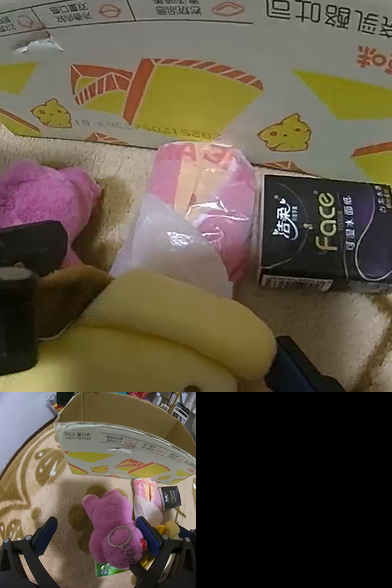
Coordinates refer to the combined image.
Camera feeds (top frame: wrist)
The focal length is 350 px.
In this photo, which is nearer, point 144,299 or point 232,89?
point 144,299

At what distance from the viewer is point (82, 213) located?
5.98 inches

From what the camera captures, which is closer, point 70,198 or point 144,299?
point 144,299

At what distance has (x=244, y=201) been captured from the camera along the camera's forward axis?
15.3cm

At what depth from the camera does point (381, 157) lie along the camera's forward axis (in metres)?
0.150

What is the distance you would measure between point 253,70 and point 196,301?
88 mm

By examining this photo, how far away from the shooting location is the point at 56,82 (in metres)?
0.160

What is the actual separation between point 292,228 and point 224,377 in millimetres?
73

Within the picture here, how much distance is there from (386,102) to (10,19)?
0.155m

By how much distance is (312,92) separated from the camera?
0.131 m

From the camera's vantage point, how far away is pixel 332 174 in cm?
17.2

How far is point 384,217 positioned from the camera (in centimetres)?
14.0

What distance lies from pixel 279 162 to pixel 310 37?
0.077 metres

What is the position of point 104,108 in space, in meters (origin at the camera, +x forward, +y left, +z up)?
(0.172, 0.045, 0.045)

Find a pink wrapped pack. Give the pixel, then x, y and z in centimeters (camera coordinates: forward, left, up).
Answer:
(203, 213), at (15.0, -0.3, -0.7)

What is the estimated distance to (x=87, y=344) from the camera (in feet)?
0.247

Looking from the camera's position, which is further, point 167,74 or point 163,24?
point 167,74

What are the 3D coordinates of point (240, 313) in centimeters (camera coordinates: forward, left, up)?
(9.4, -1.3, -3.2)
